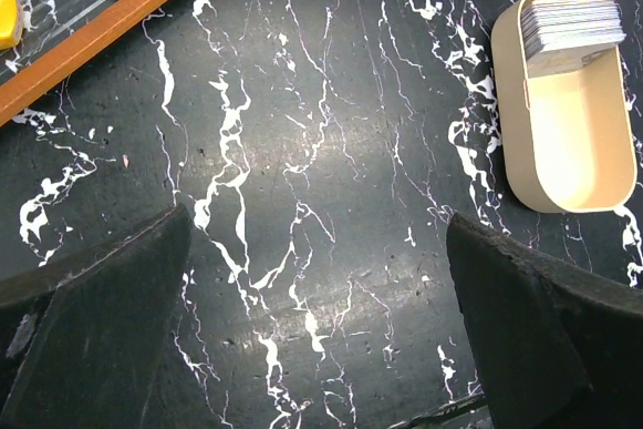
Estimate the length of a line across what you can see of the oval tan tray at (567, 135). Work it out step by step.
Real size ≈ 10.7 cm
Edges: (498, 108), (623, 92)
Size in the image = √((623 − 498)² + (108 − 92)²) = 126 px
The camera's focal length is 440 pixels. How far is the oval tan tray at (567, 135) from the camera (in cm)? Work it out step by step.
Distance = focal length × real size ÷ size in the image = 440 × 10.7 ÷ 126 = 37.4 cm
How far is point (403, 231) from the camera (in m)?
0.342
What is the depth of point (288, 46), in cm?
33.9
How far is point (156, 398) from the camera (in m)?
0.281
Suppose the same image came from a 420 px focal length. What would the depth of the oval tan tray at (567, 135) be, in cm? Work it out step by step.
Distance = focal length × real size ÷ size in the image = 420 × 10.7 ÷ 126 = 35.7 cm
